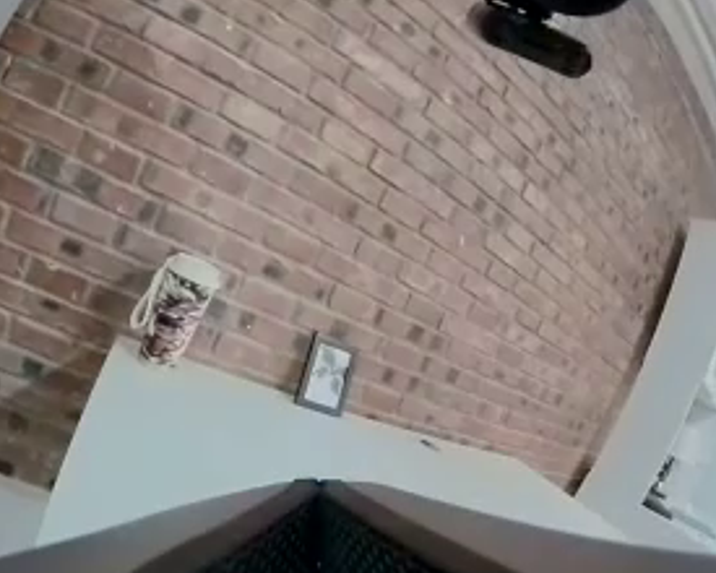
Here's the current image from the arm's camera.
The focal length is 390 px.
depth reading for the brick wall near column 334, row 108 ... 71 centimeters
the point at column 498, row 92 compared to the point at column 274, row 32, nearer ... the point at column 274, row 32
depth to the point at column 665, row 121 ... 128 centimeters
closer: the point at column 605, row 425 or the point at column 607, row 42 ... the point at column 607, row 42
